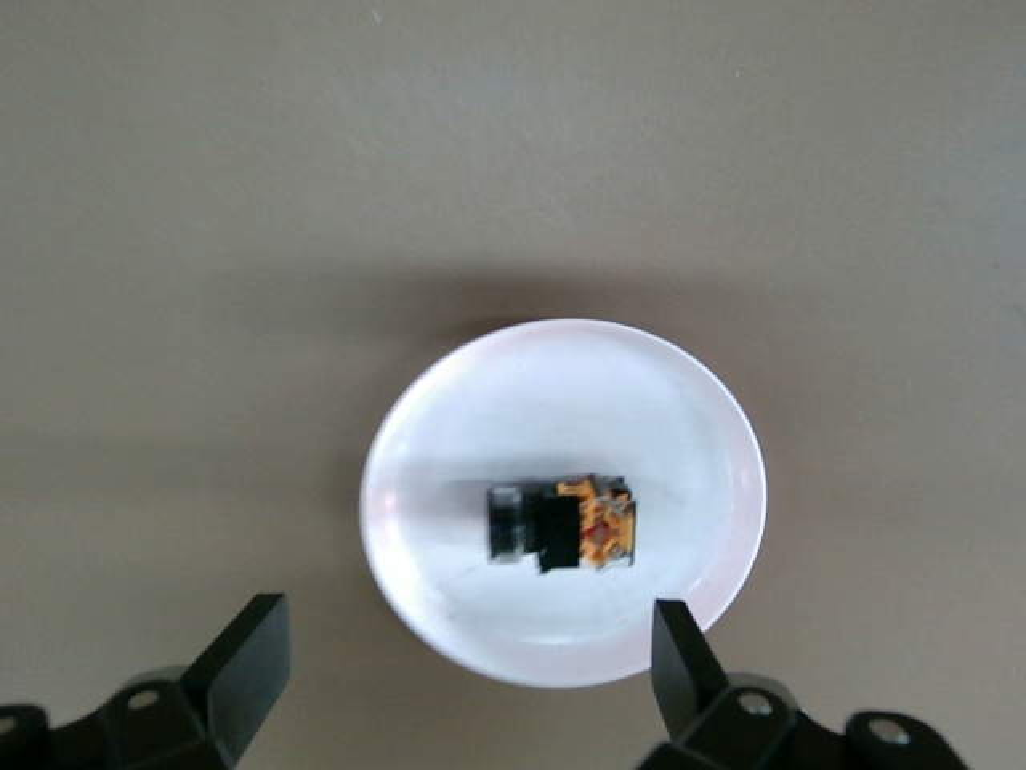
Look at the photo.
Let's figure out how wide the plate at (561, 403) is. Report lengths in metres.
My estimate is 0.184 meters.
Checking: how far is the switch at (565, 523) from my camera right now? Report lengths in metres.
The camera is 0.274 meters from the switch at (565, 523).
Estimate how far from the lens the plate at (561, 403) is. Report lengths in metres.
About 0.288 meters.
